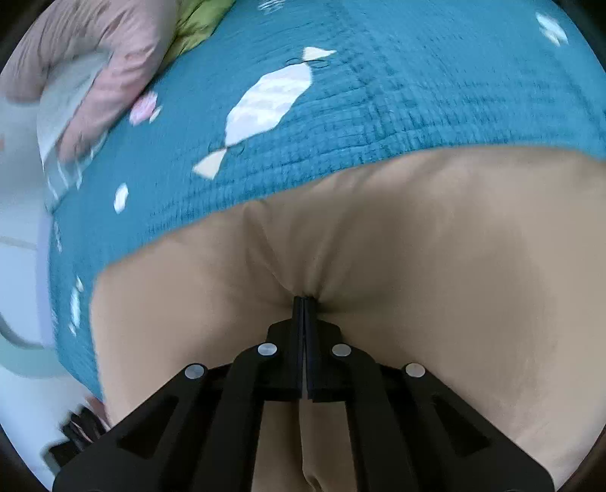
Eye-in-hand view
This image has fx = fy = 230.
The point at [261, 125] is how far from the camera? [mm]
189mm
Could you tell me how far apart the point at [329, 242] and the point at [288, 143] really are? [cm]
10.6cm
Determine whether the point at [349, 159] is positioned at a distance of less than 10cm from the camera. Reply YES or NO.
NO
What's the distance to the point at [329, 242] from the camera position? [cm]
11.3cm
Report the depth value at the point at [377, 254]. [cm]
10.5cm
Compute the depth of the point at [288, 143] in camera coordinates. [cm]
17.7cm
